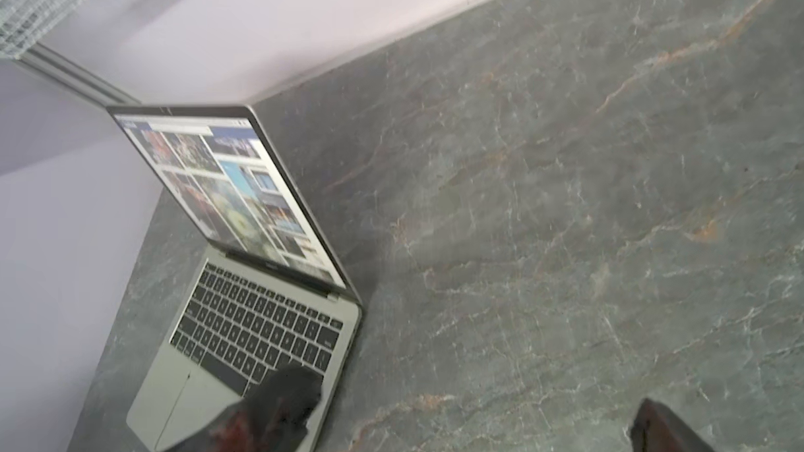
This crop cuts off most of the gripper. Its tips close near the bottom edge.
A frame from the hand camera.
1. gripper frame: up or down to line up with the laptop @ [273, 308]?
Down
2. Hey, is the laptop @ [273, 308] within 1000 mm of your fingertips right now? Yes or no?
Yes
